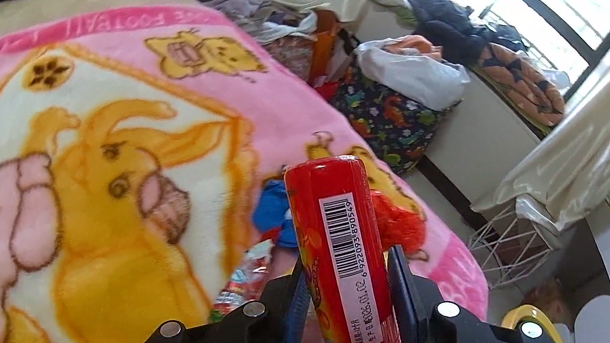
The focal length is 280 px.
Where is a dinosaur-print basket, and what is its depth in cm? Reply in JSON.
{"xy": [397, 125], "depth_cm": 113.5}
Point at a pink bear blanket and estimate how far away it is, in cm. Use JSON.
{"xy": [136, 133], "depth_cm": 22.9}
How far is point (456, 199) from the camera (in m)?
1.55
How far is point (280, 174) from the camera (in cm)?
29.5
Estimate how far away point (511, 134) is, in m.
1.26
